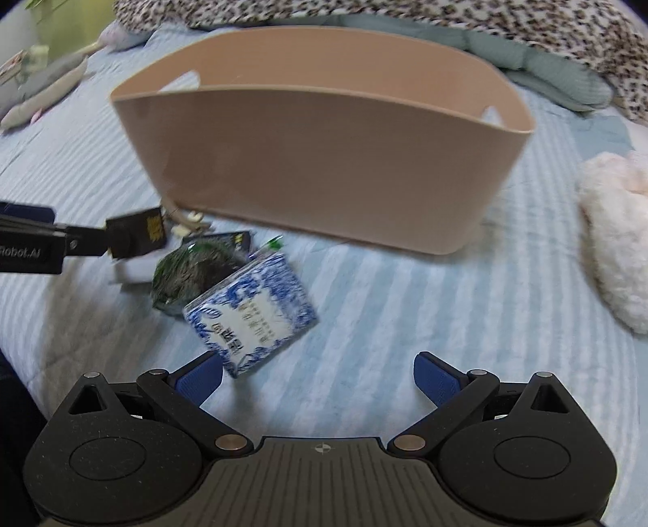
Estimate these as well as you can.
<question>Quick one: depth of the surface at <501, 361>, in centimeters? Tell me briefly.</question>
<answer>The surface at <501, 361> has a depth from the camera of 17.6 cm.</answer>
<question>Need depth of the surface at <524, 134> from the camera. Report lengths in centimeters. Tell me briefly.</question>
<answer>The surface at <524, 134> appears at a camera distance of 11.3 cm.</answer>
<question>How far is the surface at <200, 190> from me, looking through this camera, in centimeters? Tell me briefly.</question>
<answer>The surface at <200, 190> lies at roughly 20.6 cm from the camera.</answer>
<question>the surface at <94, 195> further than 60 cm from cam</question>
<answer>no</answer>
